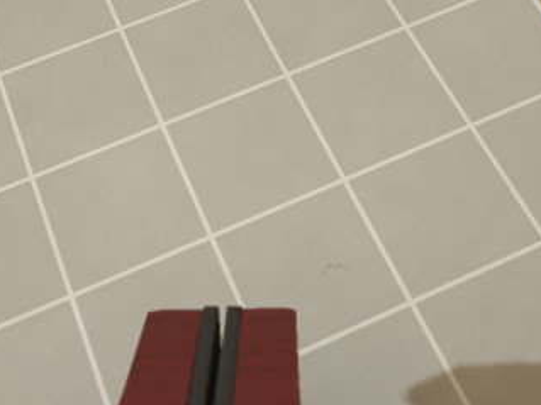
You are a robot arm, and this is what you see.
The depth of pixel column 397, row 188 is 6 inches.
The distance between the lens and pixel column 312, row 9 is 6 inches.
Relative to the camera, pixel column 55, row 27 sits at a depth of 6 inches.
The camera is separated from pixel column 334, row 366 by 5 inches.
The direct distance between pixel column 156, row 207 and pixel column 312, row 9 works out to 2 inches.
